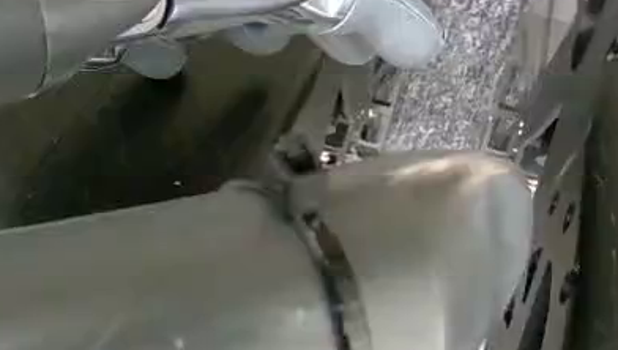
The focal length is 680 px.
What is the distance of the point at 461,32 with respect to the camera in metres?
0.553

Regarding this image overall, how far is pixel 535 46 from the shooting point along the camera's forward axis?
1.732 feet

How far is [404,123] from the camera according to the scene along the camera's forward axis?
588 mm

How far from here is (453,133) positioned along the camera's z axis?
0.581 metres
